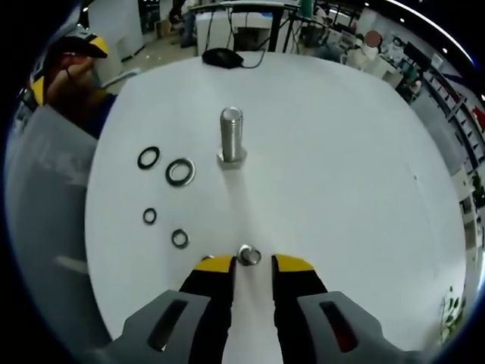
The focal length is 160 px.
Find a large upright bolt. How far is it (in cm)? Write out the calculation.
Position in the image: (231, 136)
Edges: (220, 134), (241, 135)
Span in pixels = √((241 − 220)² + (135 − 134)²) = 21 px
Physical span ≈ 1.9 cm
Distance from the camera = focal length × physical span ÷ span in pixels = 160 × 1.9 ÷ 21 = 14.5 cm
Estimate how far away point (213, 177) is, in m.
0.172
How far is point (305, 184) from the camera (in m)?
0.177
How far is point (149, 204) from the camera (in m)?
0.153
